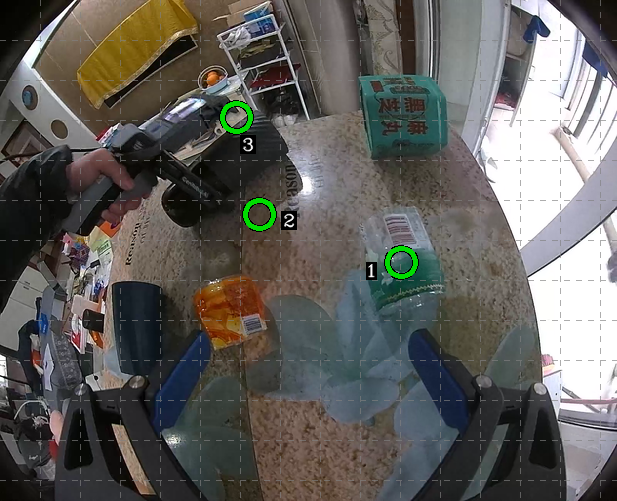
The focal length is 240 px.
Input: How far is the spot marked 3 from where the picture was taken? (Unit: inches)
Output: 51.1 in
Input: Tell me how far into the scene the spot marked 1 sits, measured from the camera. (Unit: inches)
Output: 6.4 in
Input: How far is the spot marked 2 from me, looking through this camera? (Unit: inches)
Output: 11.3 in
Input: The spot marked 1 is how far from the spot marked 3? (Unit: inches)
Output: 62.7 in
